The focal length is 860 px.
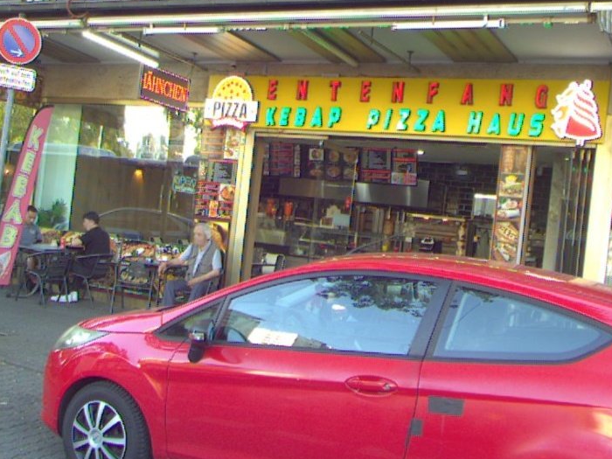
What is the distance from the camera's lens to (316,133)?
35.3ft

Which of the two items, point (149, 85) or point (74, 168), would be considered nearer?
point (149, 85)

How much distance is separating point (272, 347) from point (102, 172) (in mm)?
9592

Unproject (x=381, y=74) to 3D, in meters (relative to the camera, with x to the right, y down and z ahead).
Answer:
(0.89, -1.78, 10.44)

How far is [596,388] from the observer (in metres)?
3.76

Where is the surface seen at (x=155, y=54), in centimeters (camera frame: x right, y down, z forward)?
(-198, -220, 1125)

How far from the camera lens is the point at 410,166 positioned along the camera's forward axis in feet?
45.0

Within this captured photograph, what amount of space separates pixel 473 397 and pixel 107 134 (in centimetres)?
1063

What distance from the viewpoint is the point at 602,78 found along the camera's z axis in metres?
9.33

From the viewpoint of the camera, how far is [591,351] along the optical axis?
13.8ft

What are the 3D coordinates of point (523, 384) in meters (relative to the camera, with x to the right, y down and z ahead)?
(0.95, 0.66, 3.86)

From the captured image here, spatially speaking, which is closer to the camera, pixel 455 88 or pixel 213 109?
pixel 455 88

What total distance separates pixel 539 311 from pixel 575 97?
5893 millimetres

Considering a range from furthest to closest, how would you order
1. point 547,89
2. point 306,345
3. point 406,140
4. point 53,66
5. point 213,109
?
point 53,66 → point 213,109 → point 406,140 → point 547,89 → point 306,345

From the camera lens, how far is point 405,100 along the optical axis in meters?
10.2

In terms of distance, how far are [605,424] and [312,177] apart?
36.0ft

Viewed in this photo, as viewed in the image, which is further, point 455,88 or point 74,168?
point 74,168

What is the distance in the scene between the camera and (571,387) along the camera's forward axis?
3.80 meters

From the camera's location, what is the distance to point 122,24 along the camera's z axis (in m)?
9.51

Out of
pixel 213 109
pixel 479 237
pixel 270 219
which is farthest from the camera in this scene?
pixel 479 237

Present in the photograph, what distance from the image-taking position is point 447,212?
16094 millimetres

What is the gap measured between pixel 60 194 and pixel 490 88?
677cm

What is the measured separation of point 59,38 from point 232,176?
285 centimetres
